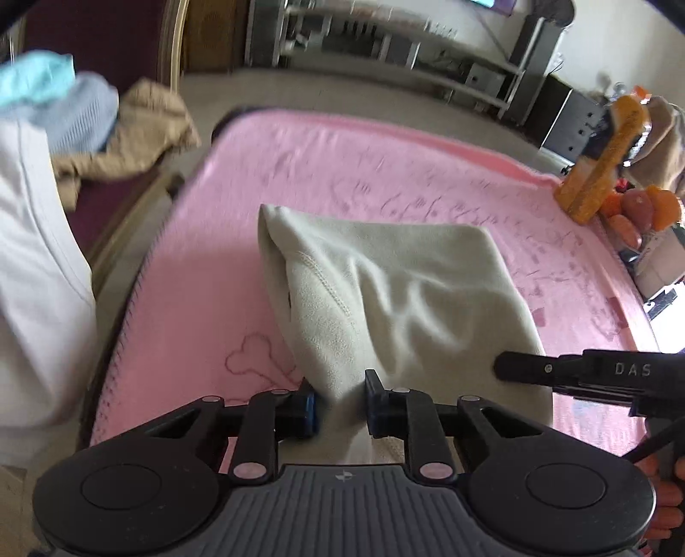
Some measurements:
Prompt: Find out if point (159, 183) is farther than 0.66 metres from the camera
Answer in JSON.
Response: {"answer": false}

Prompt: When you look at this photo, can you tell me which of the two, point (177, 368) or point (111, 244), is positioned farther away from the camera that took it? Answer in JSON.
Response: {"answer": "point (111, 244)"}

Prompt: Tell me which of point (535, 279) and point (154, 218) is more distant from the lens. Answer in JSON.
Response: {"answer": "point (535, 279)"}

